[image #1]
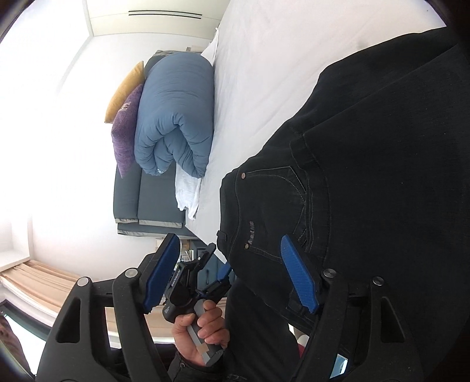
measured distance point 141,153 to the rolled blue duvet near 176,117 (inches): 14.9
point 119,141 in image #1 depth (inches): 32.7
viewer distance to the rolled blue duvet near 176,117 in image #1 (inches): 28.0
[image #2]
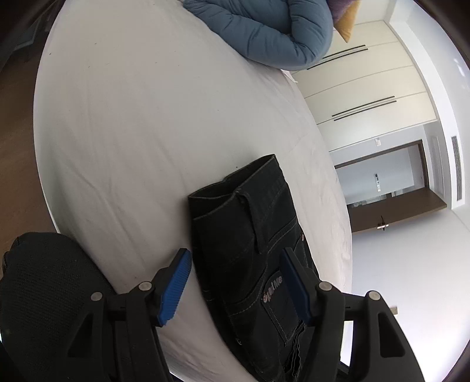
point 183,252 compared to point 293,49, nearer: point 183,252
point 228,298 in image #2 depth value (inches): 5.3
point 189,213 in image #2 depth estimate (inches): 6.0
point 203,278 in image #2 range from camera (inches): 5.5
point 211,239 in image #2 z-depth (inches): 5.2
